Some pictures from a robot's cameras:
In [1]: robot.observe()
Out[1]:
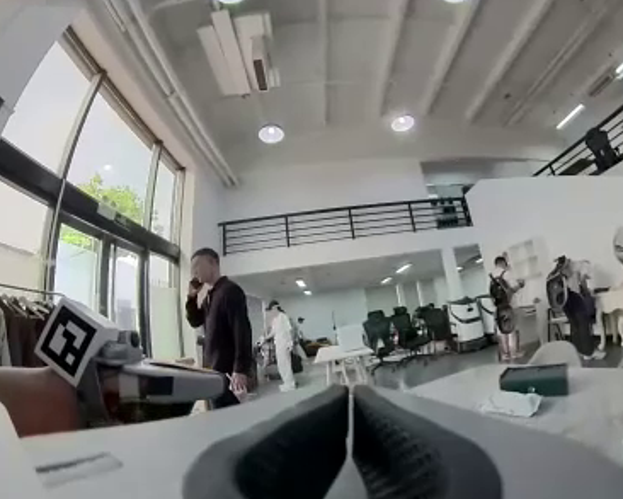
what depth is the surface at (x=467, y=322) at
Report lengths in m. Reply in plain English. From the lens, the surface at (x=467, y=322) is about 4.49 meters away.
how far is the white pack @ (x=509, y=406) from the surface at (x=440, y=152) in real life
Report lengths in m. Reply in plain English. A string stretched from the surface at (x=440, y=152) to the white pack @ (x=509, y=406) would measure 7.38 meters.
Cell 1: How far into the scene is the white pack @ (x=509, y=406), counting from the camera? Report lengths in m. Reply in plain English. The white pack @ (x=509, y=406) has a depth from the camera of 0.59 meters.
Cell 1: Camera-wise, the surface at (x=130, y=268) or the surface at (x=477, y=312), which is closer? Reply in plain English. Between the surface at (x=130, y=268) and the surface at (x=477, y=312), the one more in the foreground is the surface at (x=130, y=268).
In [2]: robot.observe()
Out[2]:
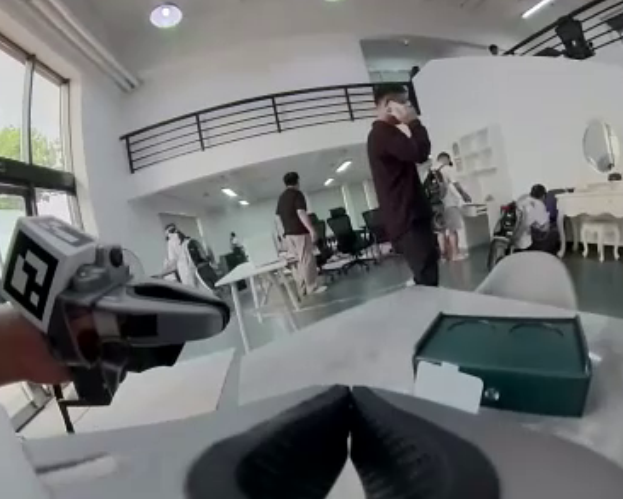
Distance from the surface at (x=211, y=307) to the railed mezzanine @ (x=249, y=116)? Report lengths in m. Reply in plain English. Going straight from the railed mezzanine @ (x=249, y=116) to the surface at (x=211, y=307) covers 5.52 meters.
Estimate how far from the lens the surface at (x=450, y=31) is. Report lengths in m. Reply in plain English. The camera is separated from the surface at (x=450, y=31) by 5.00 meters.
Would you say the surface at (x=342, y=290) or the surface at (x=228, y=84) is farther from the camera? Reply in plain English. Of the two, the surface at (x=342, y=290) and the surface at (x=228, y=84), the farther is the surface at (x=228, y=84).
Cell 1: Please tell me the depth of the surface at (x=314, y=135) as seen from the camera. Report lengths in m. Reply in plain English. The distance between the lens and the surface at (x=314, y=135) is 6.77 meters.
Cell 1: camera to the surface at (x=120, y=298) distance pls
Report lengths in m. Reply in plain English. The photo places the surface at (x=120, y=298) at a depth of 3.19 meters.
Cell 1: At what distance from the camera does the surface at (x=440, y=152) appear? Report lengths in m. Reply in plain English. The distance between the camera and the surface at (x=440, y=152) comes out to 6.47 meters.
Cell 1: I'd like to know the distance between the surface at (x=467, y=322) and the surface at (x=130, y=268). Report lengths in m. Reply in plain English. Between the surface at (x=467, y=322) and the surface at (x=130, y=268), the distance is 6.10 meters.
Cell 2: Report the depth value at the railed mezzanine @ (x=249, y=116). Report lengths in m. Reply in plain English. The railed mezzanine @ (x=249, y=116) sits 4.88 meters from the camera.
